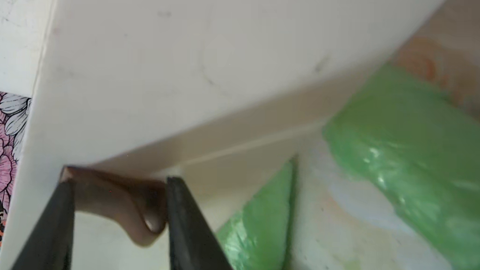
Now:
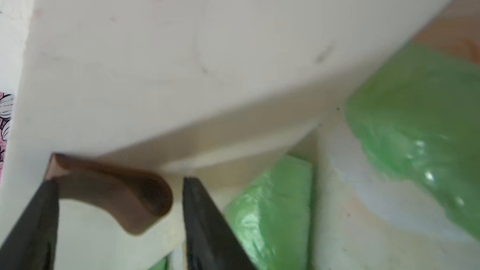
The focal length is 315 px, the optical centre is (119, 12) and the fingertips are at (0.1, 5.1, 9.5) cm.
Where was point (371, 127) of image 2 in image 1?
[337, 135]
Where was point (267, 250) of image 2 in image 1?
[249, 240]
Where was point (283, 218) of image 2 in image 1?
[265, 212]
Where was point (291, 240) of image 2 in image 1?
[271, 232]
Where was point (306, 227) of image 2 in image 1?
[285, 220]
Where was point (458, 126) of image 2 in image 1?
[409, 135]
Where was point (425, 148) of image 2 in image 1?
[377, 154]
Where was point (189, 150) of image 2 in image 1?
[189, 154]
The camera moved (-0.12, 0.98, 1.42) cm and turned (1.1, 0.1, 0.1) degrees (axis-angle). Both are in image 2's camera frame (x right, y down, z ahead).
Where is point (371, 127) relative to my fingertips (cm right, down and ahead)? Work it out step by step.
In image 1: (337, 135)
Lens distortion: small
Corrected for the turn = (337, 135) rotated by (-1.1, -0.1, -0.1) degrees = (338, 141)
Parallax in x = 338 - 371 = -33 px
Pixels from centre = 338 - 119 = 219 px
Depth = (focal length * move right - pixels from centre * move ahead) / parallax = (315 * (-0.12) - 219 * 1.42) / (-33) = (-37.8 - 310.98) / (-33) = -348.78 / (-33) = 10.6 cm
Right of the camera: about 8.5 cm
Down from the camera: about 3.6 cm
Offset = (right, down, depth) - fingertips = (8.5, 3.6, 10.6) - (0.1, 5.1, 9.5) = (8.4, -1.5, 1.1) cm
Between the fingers? no
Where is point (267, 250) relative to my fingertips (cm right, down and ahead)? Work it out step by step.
In image 1: (249, 240)
Lens distortion: small
Corrected for the turn = (249, 240) rotated by (-1.1, -0.1, -0.1) degrees = (251, 249)
Parallax in x = 251 - 267 = -16 px
Pixels from centre = 251 - 119 = 132 px
Depth = (focal length * move right - pixels from centre * move ahead) / parallax = (315 * (-0.12) - 132 * 1.42) / (-16) = (-37.8 - 187.44) / (-16) = -225.24 / (-16) = 14.1 cm
Right of the camera: about 6.6 cm
Down from the camera: about 9.9 cm
Offset = (right, down, depth) - fingertips = (6.6, 9.9, 14.1) - (0.1, 5.1, 9.5) = (6.5, 4.8, 4.6) cm
Between the fingers? no
